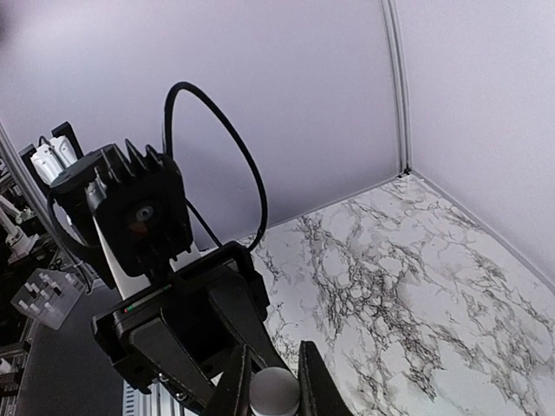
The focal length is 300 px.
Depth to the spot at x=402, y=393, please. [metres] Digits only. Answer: 0.358
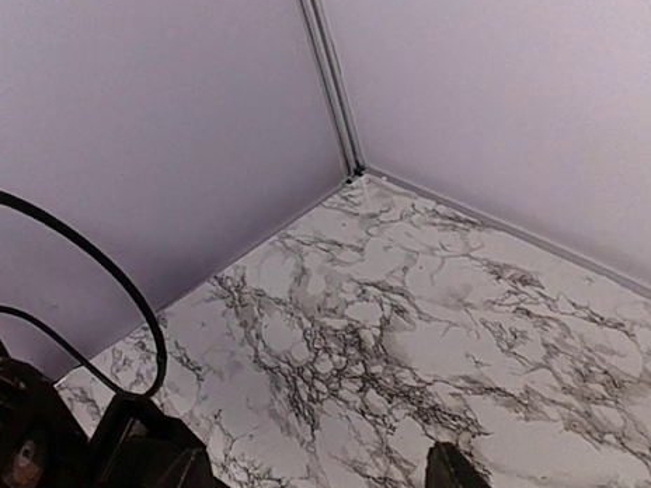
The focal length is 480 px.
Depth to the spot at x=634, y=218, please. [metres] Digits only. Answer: 0.532
